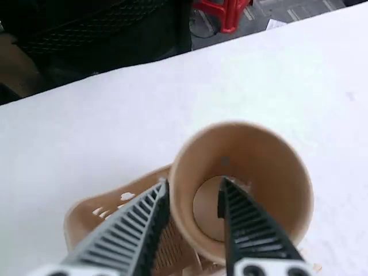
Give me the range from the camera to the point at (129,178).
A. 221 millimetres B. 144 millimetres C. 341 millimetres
C. 341 millimetres
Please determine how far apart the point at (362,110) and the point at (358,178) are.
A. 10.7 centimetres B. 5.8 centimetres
A. 10.7 centimetres
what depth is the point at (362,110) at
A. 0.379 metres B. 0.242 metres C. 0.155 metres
A. 0.379 metres
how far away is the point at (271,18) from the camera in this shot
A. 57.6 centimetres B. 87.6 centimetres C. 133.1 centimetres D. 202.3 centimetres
C. 133.1 centimetres
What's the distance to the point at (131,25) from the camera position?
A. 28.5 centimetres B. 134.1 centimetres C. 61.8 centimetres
C. 61.8 centimetres
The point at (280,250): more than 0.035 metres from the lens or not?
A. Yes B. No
A. Yes
